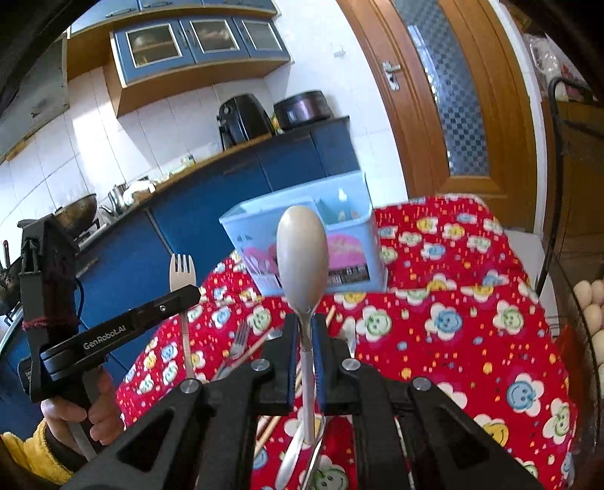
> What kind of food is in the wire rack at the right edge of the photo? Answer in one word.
Eggs
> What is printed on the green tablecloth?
The tablecloth is red, with cartoon flowers.
> From where the camera is, is the spot at <302, 256> the more distant one compared to the fork at <182, 270>? True or false?
false
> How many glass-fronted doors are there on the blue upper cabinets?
There are three glass-fronted doors.
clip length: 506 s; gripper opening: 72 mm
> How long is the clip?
The clip is 506 s long.
> Estimate how far the fork at <182, 270> lies from the spot at <302, 256> in the physical scene. Answer in cm. Just the number.
15.3
